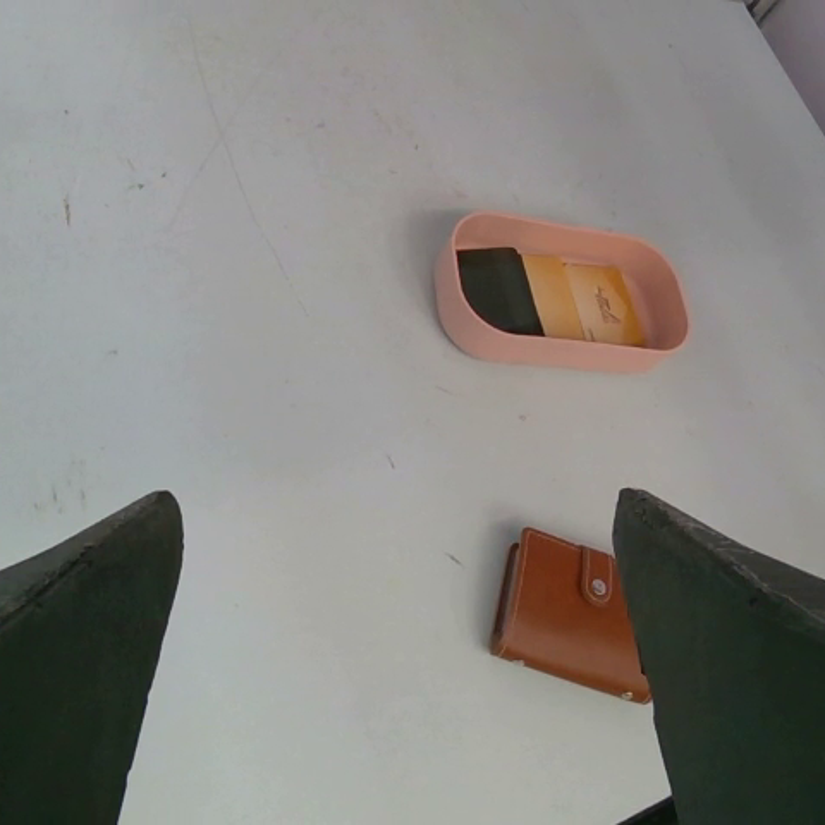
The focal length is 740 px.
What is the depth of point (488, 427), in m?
0.493
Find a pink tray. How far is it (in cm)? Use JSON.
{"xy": [483, 231], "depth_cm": 53.1}
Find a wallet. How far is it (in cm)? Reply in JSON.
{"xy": [564, 631], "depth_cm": 42.6}
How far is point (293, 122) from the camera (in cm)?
53.9
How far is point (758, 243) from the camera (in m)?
0.681
